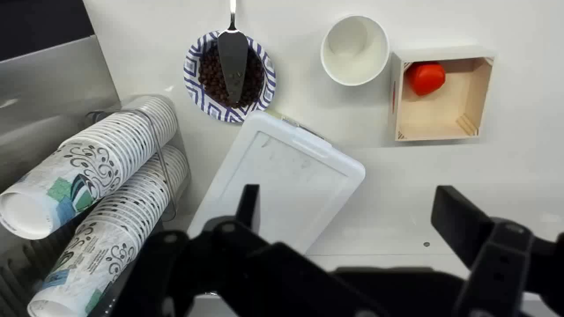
Straight-line distance, pixel 543,167 to the white plate at 191,66: 65.2 centimetres.
From the viewpoint of this photo, the white plate at 191,66 is 51.8 centimetres away.
The silver spatula at 234,57 sits 50.3 centimetres from the camera.
In camera coordinates, pixel 525,146 has a depth of 57.9 centimetres.
The range from the camera to pixel 543,167 is 59.6 centimetres.
Comparing pixel 327,60 and pixel 33,176, the more distant object is pixel 327,60.
